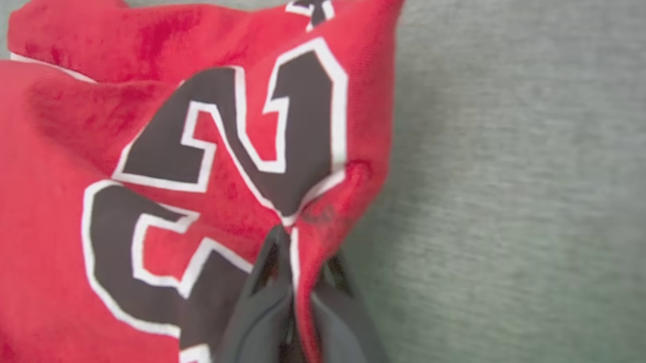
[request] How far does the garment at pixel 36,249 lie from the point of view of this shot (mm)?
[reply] ~131 millimeters
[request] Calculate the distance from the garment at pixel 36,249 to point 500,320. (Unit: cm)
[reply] ~15.0 centimeters
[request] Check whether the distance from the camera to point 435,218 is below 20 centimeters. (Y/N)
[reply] Y
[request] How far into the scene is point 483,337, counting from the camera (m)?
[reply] ~0.097 meters
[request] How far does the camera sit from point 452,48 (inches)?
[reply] ~4.8 inches
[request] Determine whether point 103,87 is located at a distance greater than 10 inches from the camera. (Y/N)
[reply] N
